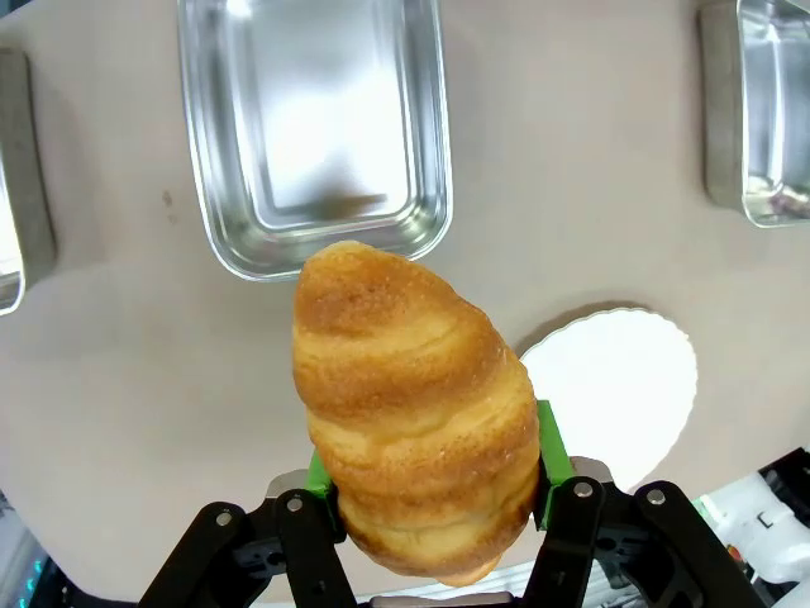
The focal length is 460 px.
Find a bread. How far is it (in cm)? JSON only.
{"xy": [414, 392], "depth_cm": 9.0}
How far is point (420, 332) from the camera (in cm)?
9.1
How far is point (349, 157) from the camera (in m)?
0.261
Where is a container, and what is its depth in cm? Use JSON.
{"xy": [317, 104], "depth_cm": 24.5}
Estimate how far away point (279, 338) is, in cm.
30.7
